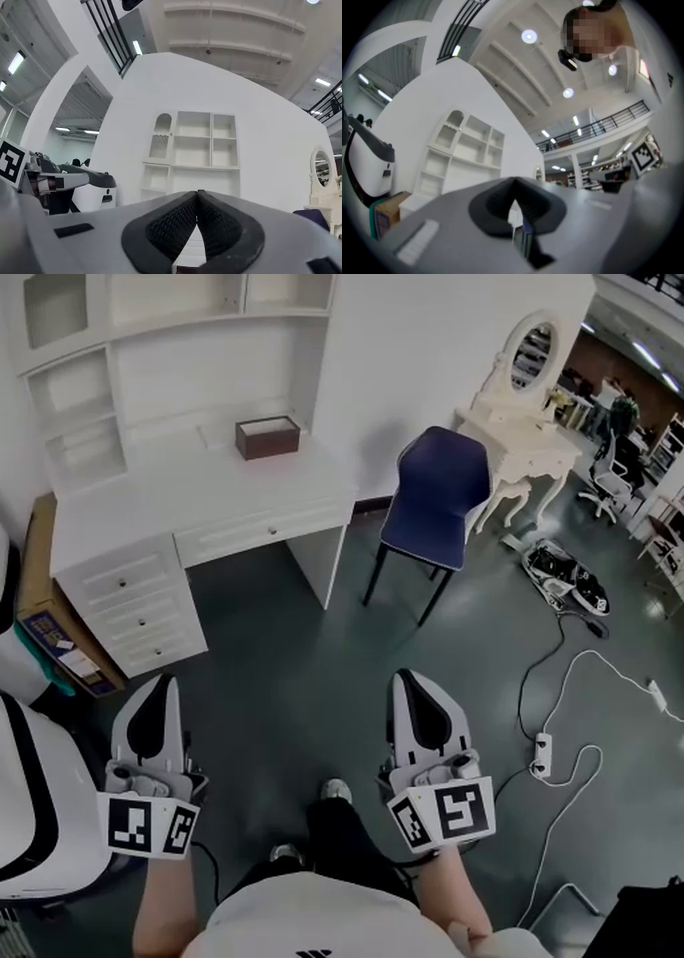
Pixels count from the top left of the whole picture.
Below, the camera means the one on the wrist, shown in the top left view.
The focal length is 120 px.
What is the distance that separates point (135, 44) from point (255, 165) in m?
5.277

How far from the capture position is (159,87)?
1859 mm

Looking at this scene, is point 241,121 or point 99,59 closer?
point 241,121

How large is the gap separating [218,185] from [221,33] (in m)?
5.158

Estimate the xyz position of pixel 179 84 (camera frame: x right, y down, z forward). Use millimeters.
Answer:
(116, -861, 1811)

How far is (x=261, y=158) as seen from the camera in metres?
1.141

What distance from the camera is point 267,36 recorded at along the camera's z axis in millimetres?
2690

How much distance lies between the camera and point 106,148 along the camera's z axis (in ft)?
5.328

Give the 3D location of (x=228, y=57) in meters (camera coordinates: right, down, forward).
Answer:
(2.302, -3.387, 3.976)

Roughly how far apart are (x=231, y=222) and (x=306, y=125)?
2.355m

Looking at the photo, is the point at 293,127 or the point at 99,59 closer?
the point at 293,127

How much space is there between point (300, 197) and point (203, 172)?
1350 mm

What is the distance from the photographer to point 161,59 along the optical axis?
220.0cm

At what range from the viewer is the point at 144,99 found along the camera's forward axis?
1.813 metres

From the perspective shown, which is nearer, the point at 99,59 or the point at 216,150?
the point at 216,150

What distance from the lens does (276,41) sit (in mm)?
2648

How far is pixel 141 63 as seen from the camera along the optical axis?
2.284 meters
